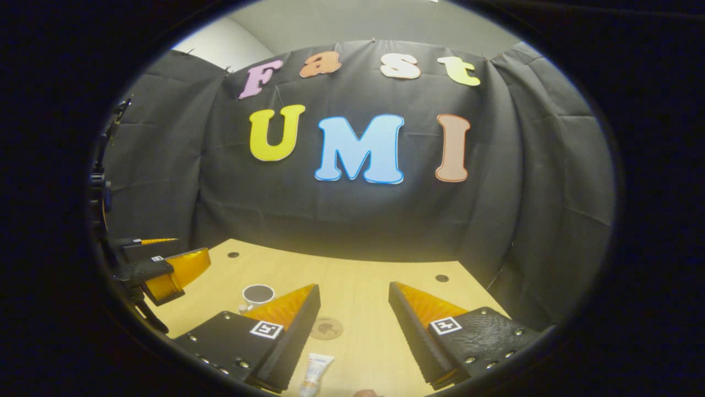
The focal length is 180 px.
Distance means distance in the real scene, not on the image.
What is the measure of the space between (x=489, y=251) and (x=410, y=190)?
1.672ft

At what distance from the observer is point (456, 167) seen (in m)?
0.60

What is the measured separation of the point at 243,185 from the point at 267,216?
0.23 meters

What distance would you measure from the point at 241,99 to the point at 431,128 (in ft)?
3.39

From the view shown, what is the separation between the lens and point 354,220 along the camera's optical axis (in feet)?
2.37

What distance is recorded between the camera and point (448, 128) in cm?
57.5

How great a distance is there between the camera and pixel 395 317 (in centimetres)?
36.5

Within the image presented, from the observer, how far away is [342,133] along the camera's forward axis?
26.28 inches

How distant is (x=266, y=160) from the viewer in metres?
0.74

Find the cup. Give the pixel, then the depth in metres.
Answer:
(257, 295), 0.324 metres

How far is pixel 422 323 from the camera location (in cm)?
7.5

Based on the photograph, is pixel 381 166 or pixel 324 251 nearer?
pixel 381 166

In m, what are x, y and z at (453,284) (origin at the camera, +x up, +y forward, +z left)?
(-0.315, 0.475, -0.342)

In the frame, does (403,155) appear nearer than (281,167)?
Yes

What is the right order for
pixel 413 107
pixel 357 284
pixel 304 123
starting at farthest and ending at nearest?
pixel 304 123
pixel 413 107
pixel 357 284

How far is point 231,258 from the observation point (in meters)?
0.56

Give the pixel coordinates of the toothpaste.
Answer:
(314,375)

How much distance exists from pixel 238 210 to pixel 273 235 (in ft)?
0.86

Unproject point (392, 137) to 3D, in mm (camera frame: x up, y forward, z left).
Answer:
(292, 629, -153)
